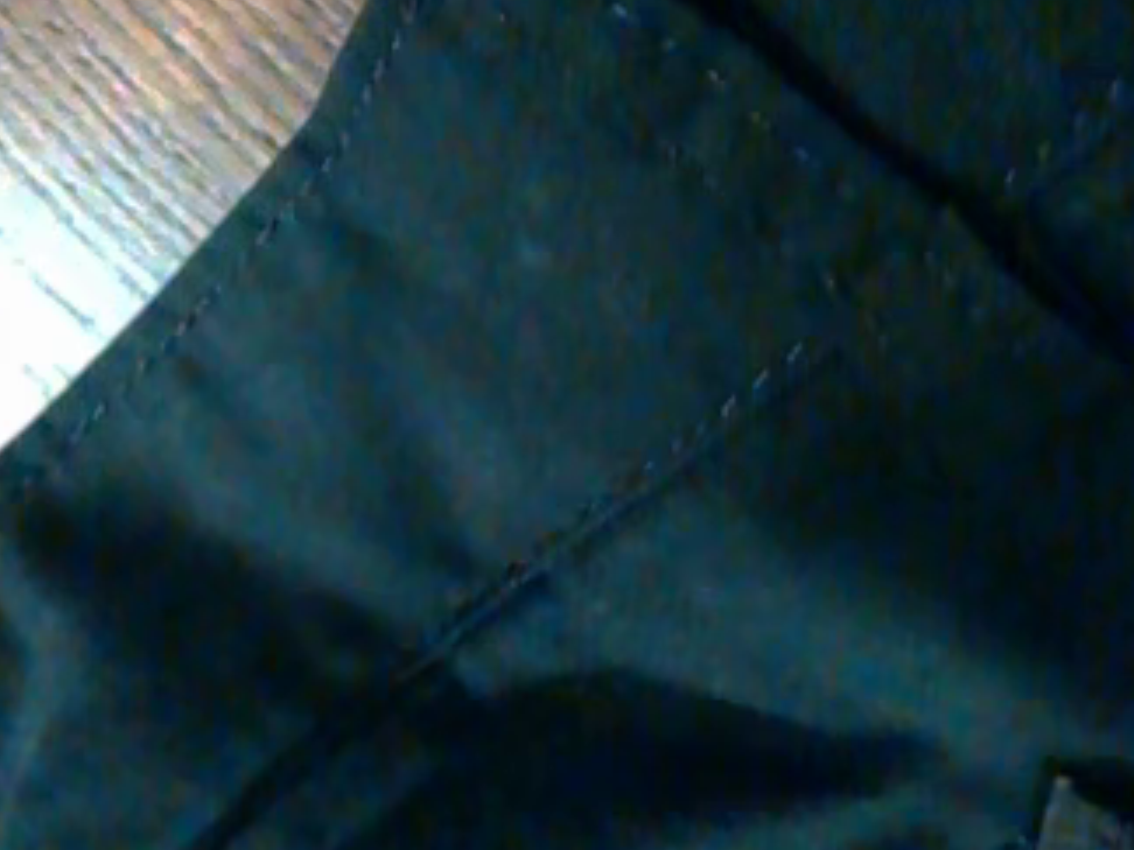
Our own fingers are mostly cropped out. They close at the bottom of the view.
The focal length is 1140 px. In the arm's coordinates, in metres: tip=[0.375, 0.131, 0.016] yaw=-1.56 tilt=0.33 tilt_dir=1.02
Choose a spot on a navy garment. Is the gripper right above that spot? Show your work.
Navy garment: pixel (862, 383)
Going straight down, the gripper lands at: (562, 704)
Offset right in the image: about 0.026 m
Offset up in the image: about 0.036 m
Image right, in the arm's axes = (cos(yaw), sin(yaw)) = (cos(-1.56), sin(-1.56)) = (0.011, -1.000)
Image up, in the arm's axes = (-sin(yaw), cos(yaw)) = (1.000, 0.011)
Move = offset right * image right + offset up * image up = 0.026 * (0.011, -1.000) + 0.036 * (1.000, 0.011) = (0.036, -0.026) m
Target = tip + move = (0.375, 0.131) + (0.036, -0.026) = (0.411, 0.105) m
Distance to move = sqrt(0.036^2 + (-0.026)^2) = 0.044 m
Lined up (within 0.02 m)? 0.044 >= 0.02, so no
